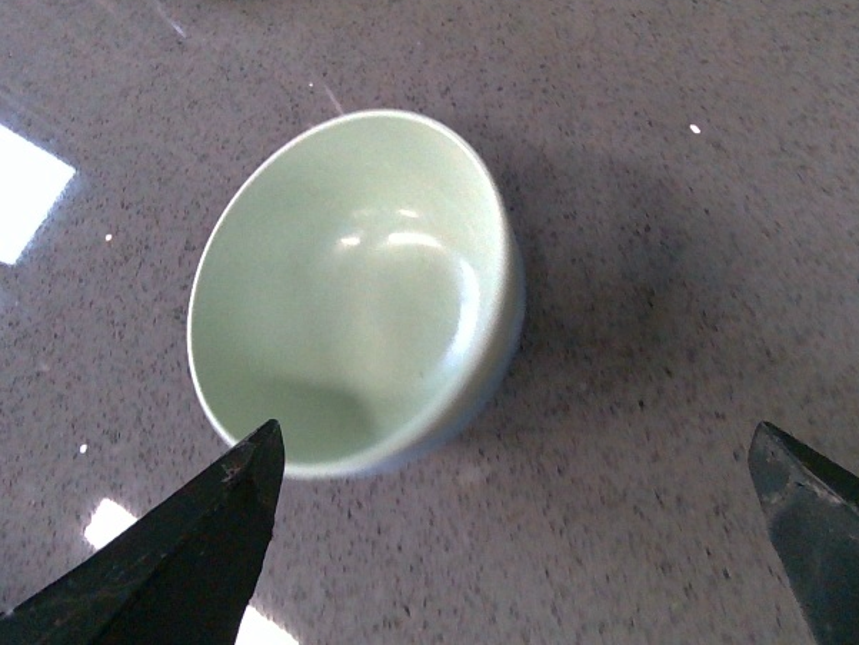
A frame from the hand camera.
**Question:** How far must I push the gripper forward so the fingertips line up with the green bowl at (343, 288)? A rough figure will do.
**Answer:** Roughly 0.17 m ahead of the tips.

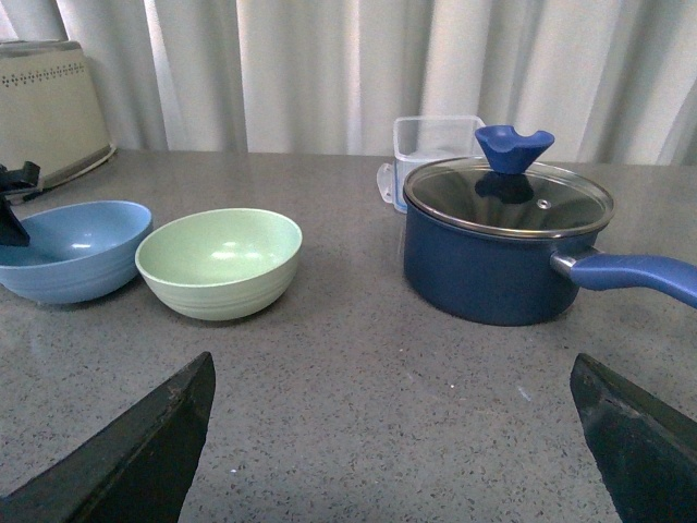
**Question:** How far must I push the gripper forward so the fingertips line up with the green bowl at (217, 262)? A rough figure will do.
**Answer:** Roughly 0.29 m ahead of the tips.

